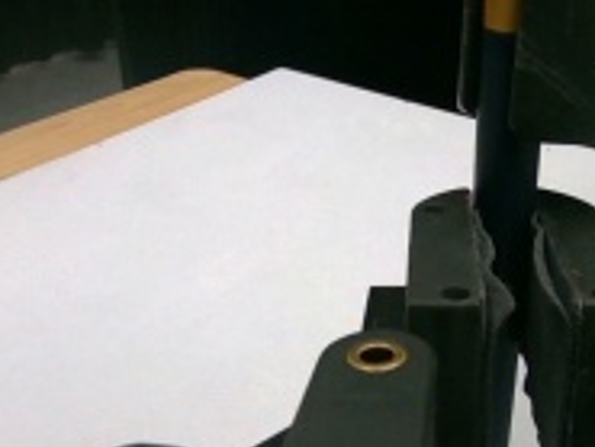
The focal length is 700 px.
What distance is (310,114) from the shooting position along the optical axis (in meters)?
0.558

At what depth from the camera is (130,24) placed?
57.89 inches

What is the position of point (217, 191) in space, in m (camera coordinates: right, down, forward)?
(-0.046, -0.019, 0.452)

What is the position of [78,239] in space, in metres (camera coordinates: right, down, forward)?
(-0.113, 0.010, 0.405)

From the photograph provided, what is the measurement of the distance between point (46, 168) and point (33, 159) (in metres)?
0.057

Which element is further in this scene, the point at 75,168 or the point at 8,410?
the point at 75,168

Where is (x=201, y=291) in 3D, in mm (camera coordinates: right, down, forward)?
(-45, 34, 361)

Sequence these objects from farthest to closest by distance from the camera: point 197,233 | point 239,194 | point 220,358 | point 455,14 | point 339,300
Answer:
point 455,14 > point 239,194 > point 197,233 > point 339,300 > point 220,358

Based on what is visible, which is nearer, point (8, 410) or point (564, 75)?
point (564, 75)

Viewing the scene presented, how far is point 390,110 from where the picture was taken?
568mm

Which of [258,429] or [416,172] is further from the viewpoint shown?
[416,172]

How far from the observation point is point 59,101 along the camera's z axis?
235.3 cm

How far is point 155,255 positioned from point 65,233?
0.055 meters

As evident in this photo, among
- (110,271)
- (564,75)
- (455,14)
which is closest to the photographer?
(564,75)

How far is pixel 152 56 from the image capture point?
4.917 ft

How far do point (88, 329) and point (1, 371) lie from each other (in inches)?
1.49

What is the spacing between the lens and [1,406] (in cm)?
29.7

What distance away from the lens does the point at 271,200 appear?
440mm

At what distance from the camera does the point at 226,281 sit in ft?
1.206

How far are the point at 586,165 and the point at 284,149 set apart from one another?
213 mm

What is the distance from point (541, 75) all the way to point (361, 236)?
32.6 centimetres

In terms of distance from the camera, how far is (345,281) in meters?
0.364

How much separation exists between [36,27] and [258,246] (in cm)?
231.0
